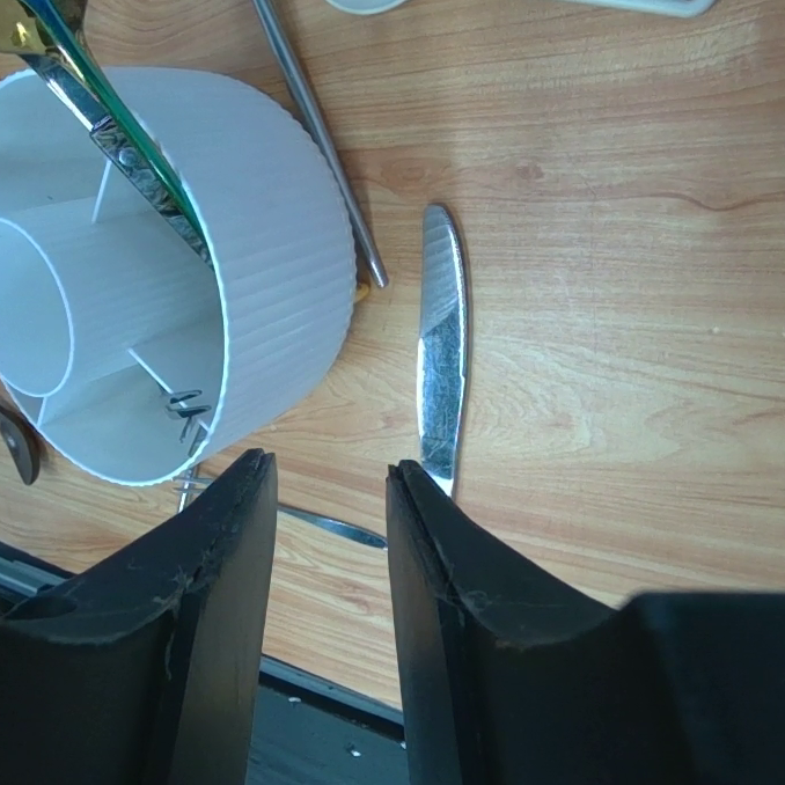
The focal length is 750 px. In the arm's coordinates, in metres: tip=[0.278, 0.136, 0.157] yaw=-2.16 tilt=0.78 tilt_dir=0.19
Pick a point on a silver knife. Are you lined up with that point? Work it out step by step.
Silver knife: at (447, 300)
Where the gripper would land if lowered vertically: (572, 305)
Offset right in the picture ≈ -0.047 m
Offset up in the picture ≈ -0.004 m
Picture right, in the arm's axes = (cos(yaw), sin(yaw)) = (cos(-2.16), sin(-2.16)) = (-0.556, -0.831)
Picture up, in the arm's axes = (-sin(yaw), cos(yaw)) = (0.831, -0.556)
Move = offset right · picture right + offset up · picture up = -0.047 · (-0.556, -0.831) + (-0.004) · (0.831, -0.556) = (0.023, 0.041) m
Target = tip + move = (0.278, 0.136) + (0.023, 0.041) = (0.301, 0.177) m
Length of the move = √(0.023² + 0.041²) = 0.047 m
Lined up (within 0.02 m)? 0.047 ≥ 0.02, so no
